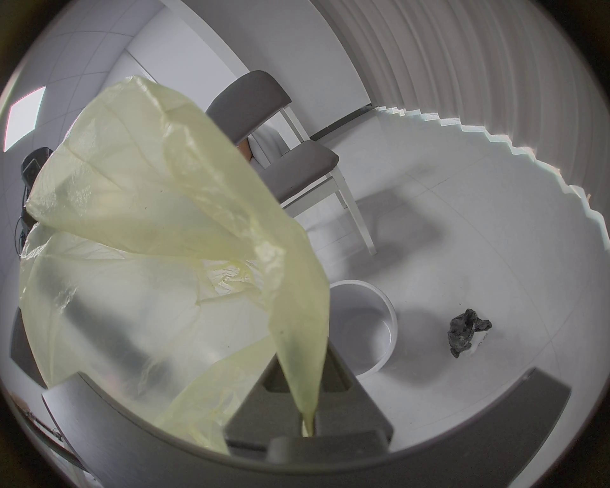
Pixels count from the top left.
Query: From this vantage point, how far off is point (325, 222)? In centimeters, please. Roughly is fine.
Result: Roughly 93 cm from the viewpoint.
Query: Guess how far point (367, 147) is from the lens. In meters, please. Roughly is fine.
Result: Roughly 1.19 m.
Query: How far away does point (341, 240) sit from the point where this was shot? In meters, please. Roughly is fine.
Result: I'd say 0.79 m.
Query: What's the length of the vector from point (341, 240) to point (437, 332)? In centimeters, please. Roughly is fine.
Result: Close to 55 cm.
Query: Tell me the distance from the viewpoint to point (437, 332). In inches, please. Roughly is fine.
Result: 15 in or so.
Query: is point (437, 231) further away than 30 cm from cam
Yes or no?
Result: yes
